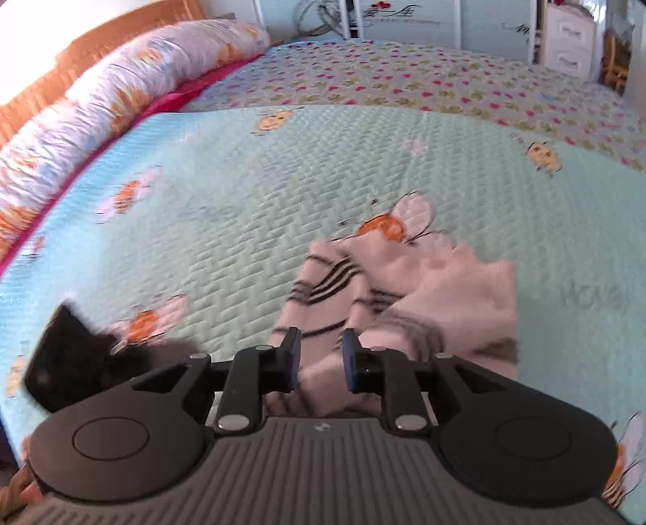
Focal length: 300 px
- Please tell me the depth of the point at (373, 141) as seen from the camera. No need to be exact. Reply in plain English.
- The estimated depth of the point at (373, 141) from the camera is 47 centimetres.
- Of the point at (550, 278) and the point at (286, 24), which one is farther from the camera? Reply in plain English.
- Depth comparison of the point at (286, 24) and the point at (550, 278): the farther is the point at (286, 24).
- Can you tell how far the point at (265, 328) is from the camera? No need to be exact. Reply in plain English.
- The distance from the camera to the point at (265, 328) is 28 centimetres.
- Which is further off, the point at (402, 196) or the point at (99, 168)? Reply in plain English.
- Of the point at (402, 196) and the point at (99, 168), the one sitting further away is the point at (99, 168).
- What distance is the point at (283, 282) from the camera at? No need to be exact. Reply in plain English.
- The camera's distance to the point at (283, 282) comes out to 32 centimetres.
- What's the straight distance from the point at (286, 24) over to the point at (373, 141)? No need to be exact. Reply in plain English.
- Between the point at (286, 24) and the point at (373, 141), the distance is 193 centimetres.
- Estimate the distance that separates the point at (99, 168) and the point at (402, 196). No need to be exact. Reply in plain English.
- In the real scene, the point at (99, 168) and the point at (402, 196) are separated by 79 centimetres, point to point.
